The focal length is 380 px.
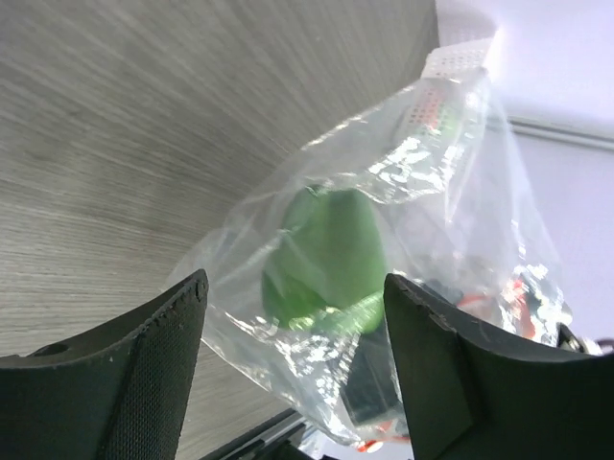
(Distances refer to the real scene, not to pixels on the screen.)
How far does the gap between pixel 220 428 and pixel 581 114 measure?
84.0 centimetres

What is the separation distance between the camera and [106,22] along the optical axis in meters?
0.180

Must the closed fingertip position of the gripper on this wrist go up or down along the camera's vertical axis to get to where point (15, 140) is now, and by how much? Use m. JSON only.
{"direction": "up", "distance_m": 0.058}

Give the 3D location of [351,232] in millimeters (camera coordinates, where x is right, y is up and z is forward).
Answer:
(24, 0, 208)

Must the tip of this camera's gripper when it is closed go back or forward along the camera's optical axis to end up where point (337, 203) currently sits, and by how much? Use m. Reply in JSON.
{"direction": "forward", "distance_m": 0.063}

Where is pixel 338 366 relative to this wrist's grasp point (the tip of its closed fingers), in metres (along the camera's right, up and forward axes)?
(0.022, -0.064, 0.080)

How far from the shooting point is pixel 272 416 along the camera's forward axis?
1.807 ft

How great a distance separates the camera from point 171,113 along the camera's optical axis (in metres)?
0.230

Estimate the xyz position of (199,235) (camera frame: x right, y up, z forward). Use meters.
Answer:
(-0.083, -0.002, 0.286)

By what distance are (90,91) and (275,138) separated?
6.76 inches

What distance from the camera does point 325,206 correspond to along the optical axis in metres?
0.213

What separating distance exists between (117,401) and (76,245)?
159mm

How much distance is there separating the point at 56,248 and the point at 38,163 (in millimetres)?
45

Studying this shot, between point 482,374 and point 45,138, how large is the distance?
199mm

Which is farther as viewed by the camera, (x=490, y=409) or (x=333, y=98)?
(x=333, y=98)

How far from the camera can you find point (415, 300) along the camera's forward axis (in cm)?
11.1

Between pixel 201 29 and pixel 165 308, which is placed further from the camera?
pixel 201 29

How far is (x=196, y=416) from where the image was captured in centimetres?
36.3

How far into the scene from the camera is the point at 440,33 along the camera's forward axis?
663 millimetres

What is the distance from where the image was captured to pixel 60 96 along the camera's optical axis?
0.569ft

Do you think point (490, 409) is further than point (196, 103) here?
No

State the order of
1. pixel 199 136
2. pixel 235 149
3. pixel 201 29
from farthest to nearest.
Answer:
pixel 235 149 > pixel 199 136 > pixel 201 29

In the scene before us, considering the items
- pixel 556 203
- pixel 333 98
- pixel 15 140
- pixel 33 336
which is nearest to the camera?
pixel 15 140

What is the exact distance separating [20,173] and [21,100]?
0.032m

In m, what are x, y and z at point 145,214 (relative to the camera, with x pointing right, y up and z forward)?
(-0.103, 0.011, 0.237)

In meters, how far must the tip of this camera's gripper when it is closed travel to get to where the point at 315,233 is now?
0.064

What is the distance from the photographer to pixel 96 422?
0.066m
